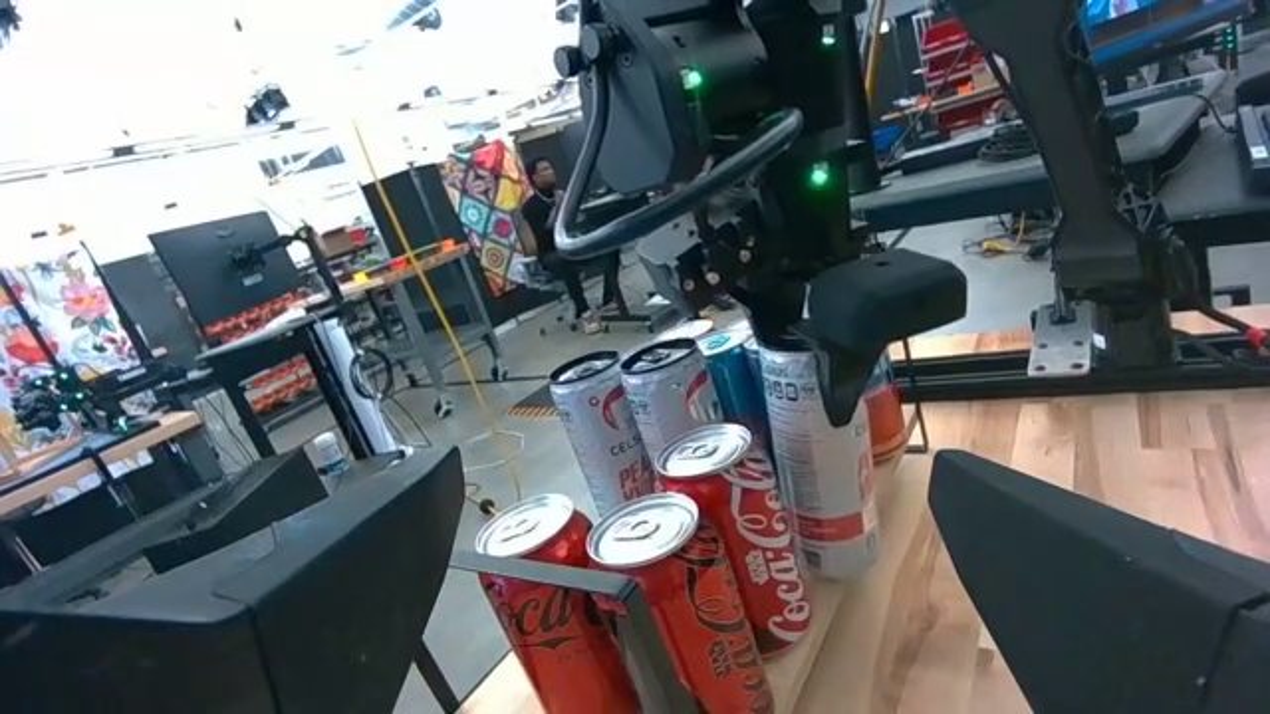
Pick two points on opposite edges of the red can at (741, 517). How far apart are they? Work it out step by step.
True size ~ 12.9 cm
Opposite edges: (691, 433), (808, 628)
Size in pixels = sqrt((808 - 691)**2 + (628 - 433)**2) = 227 px
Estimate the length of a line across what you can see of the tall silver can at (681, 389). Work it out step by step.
True size ~ 5.5 cm
Opposite edges: (631, 408), (711, 379)
Size in pixels = sqrt((711 - 631)**2 + (408 - 379)**2) = 85 px
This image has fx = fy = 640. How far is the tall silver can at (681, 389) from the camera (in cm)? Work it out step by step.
Distance from the camera = focal length * true size / size in pixels = 640 * 5.5 / 85 = 41.4 cm
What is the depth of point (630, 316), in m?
4.508
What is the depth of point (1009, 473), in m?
0.092
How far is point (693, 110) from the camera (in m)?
0.253
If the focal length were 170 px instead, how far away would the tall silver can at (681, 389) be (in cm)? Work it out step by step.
Distance from the camera = focal length * true size / size in pixels = 170 * 5.5 / 85 = 11.0 cm
